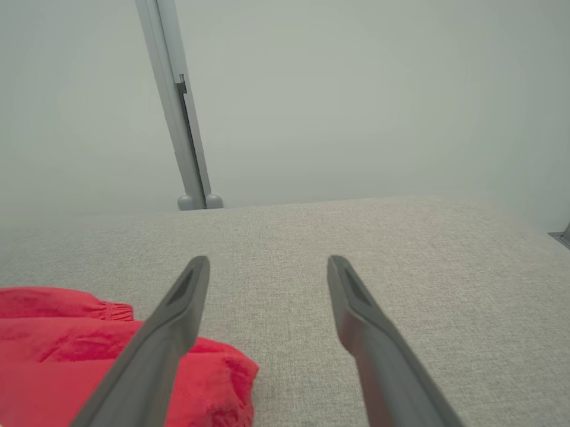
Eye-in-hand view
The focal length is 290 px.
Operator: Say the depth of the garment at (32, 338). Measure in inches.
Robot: 6.1 inches
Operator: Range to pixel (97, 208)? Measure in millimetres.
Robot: 722 millimetres
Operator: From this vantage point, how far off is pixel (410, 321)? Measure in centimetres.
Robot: 22.0 centimetres
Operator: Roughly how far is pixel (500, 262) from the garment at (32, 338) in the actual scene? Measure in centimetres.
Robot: 37.6 centimetres
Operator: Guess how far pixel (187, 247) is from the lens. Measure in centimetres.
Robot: 30.8 centimetres
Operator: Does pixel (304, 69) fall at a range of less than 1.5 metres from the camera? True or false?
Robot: true
